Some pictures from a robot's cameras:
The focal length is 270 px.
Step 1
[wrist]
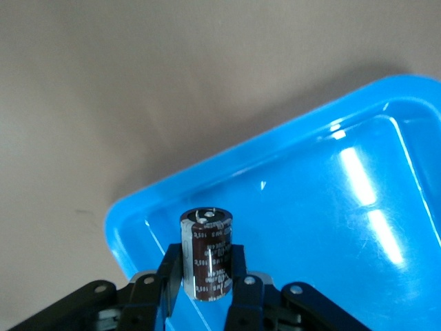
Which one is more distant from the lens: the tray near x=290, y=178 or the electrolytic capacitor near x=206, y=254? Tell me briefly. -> Looks like the tray.
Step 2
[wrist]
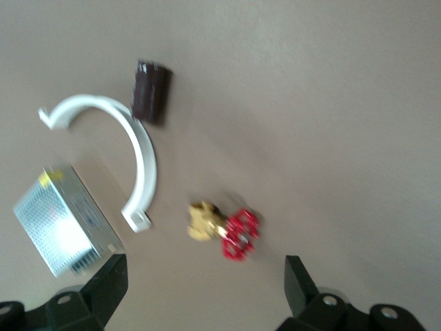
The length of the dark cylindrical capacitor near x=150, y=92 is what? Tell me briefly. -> That's around 6.1 cm.
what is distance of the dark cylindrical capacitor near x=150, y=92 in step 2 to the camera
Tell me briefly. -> The camera is 27.6 cm from the dark cylindrical capacitor near x=150, y=92 in step 2.
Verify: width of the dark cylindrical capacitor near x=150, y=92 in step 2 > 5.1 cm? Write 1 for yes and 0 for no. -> 0
